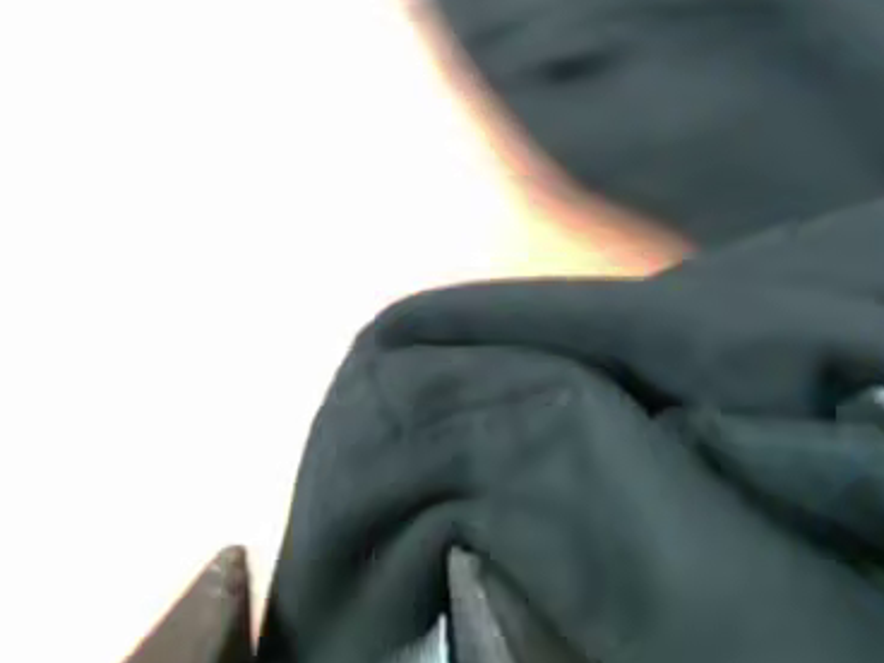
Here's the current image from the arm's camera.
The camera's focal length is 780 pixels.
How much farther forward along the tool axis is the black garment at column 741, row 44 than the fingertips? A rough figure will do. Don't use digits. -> Twenty centimetres.
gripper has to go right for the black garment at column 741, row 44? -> Yes.
